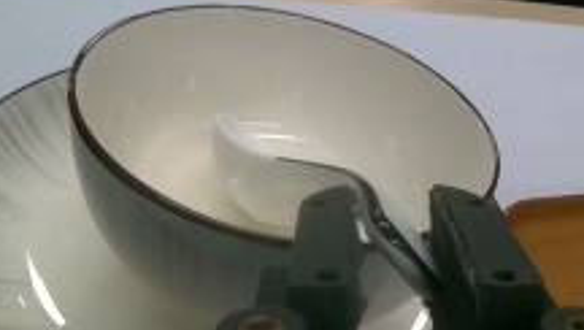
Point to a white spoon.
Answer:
(263, 166)

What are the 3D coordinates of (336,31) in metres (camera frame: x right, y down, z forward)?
(0.016, -0.046, 0.205)

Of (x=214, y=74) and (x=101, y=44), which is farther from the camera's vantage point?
(x=214, y=74)

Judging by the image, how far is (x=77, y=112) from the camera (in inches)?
5.28

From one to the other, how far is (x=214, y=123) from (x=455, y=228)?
123 millimetres

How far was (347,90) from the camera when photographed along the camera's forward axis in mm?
206

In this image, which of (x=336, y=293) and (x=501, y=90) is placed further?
(x=501, y=90)

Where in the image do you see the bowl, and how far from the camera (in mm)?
[168,131], 190 mm

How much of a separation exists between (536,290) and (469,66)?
1.115ft

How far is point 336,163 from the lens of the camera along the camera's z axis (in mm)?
207

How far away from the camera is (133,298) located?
181mm

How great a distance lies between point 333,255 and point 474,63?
1.125ft

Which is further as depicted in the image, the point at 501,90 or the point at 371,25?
the point at 371,25

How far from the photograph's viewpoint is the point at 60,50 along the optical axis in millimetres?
304

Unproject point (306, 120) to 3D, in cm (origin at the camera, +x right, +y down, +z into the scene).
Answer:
(0.6, -1.6, 21.0)

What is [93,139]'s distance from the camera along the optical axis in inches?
5.00

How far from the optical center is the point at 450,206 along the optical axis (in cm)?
9.5

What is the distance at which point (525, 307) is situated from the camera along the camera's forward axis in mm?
71

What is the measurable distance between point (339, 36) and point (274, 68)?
0.03m
